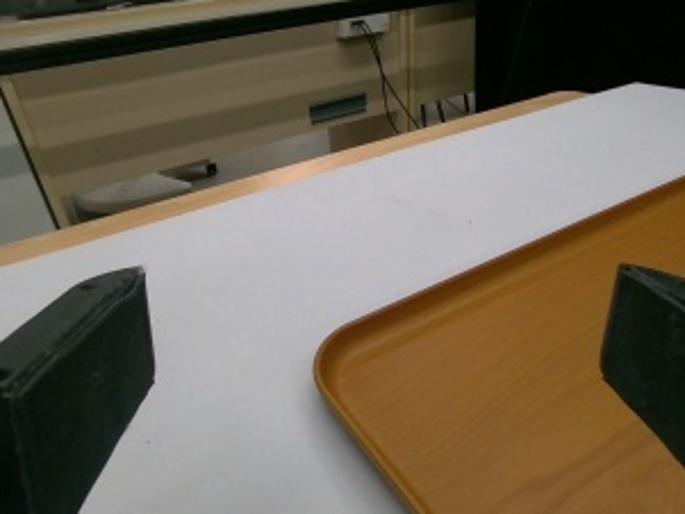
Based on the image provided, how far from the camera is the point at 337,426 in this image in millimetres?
206

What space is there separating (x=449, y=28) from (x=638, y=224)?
146.3 cm

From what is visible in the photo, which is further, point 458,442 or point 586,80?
point 586,80

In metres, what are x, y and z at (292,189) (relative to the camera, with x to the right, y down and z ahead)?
(-0.044, -0.059, 0.431)

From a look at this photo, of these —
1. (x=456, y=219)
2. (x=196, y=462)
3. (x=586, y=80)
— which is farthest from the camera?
(x=586, y=80)

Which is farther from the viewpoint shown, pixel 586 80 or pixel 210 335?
pixel 586 80

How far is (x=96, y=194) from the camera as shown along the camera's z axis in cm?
176.0

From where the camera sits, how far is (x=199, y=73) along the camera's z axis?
1298 millimetres

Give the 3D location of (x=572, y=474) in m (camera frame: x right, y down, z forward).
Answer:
(0.081, 0.077, 0.178)

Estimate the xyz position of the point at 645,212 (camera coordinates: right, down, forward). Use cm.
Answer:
(20.3, -3.0, 33.7)

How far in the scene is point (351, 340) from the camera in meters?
0.24

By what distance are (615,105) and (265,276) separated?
471 millimetres

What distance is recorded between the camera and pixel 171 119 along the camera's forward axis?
132.1cm

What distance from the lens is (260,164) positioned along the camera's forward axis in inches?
85.17

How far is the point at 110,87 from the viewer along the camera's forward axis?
47.50 inches

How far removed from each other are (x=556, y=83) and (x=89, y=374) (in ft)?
4.74

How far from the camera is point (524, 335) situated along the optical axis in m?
0.24

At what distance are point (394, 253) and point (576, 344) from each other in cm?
12.4

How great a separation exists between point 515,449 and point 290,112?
141.5cm

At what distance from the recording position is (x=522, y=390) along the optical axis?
213mm

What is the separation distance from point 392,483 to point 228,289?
0.548 feet

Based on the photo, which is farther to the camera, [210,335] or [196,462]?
[210,335]

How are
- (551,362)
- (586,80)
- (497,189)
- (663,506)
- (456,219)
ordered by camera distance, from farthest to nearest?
(586,80) > (497,189) > (456,219) > (551,362) > (663,506)
